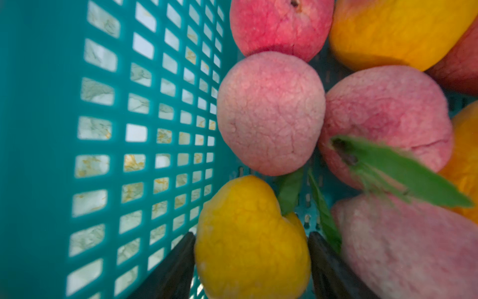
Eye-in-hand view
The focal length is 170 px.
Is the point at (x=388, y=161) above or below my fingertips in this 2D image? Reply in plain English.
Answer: The point at (x=388, y=161) appears above the fingertips in the 2D image.
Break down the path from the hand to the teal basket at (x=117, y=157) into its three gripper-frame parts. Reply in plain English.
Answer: Estimate: 0.046 m to the left, 0.059 m up and 0.013 m back.
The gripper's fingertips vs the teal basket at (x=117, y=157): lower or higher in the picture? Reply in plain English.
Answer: In the picture, the gripper's fingertips appear lower than the teal basket at (x=117, y=157).
